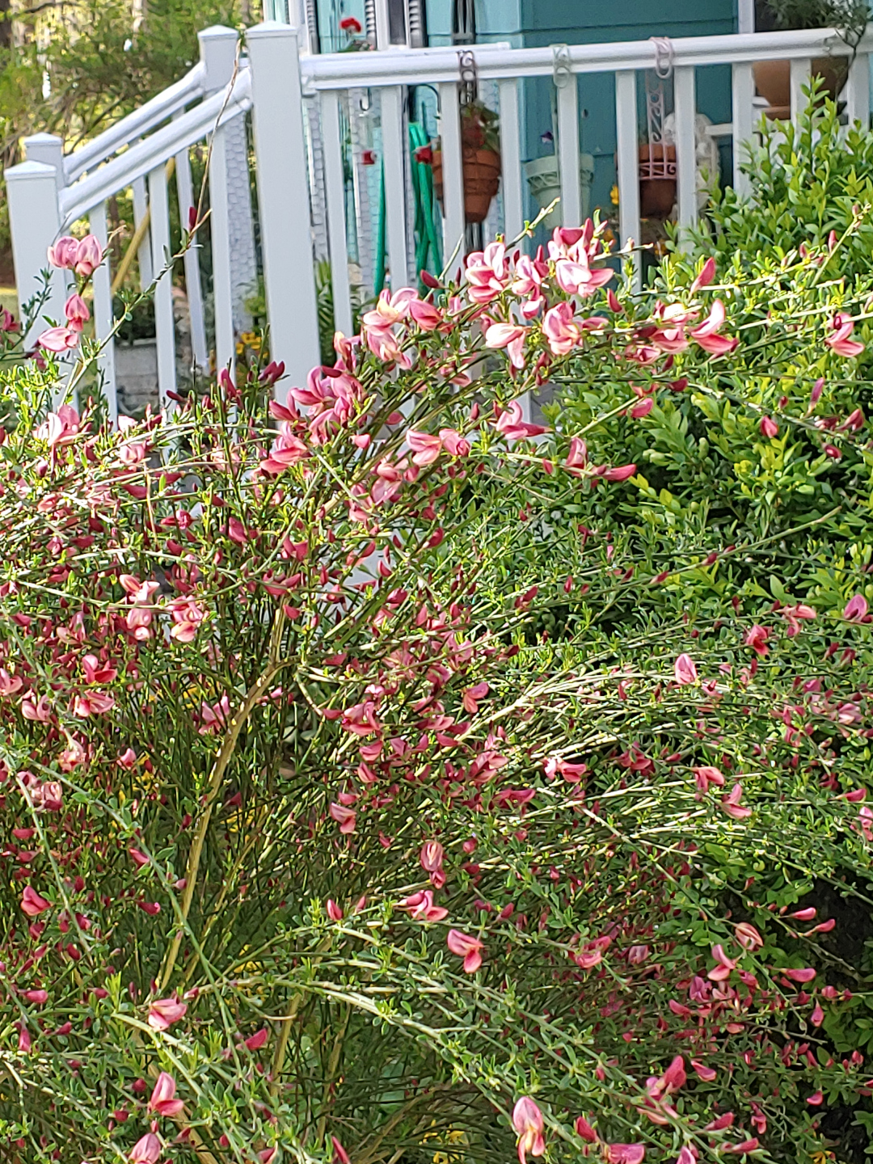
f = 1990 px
Measured point to point, the terracotta flower pot near x=782, y=82 and the handrail near x=156, y=150 are 1.6 meters apart.
The surface at x=665, y=25 and the white newel post near x=282, y=199 sit about 2.3 meters from each other.
Seen from the camera, the white newel post near x=282, y=199 lies at a depth of 4.3 meters.
The depth at the handrail near x=156, y=150 is 4.5 meters.
The distance from the camera to the surface at x=336, y=580 is 2.8 meters.
Of the pair the surface at x=360, y=382 and the terracotta flower pot near x=782, y=82, the one farther out is the terracotta flower pot near x=782, y=82.
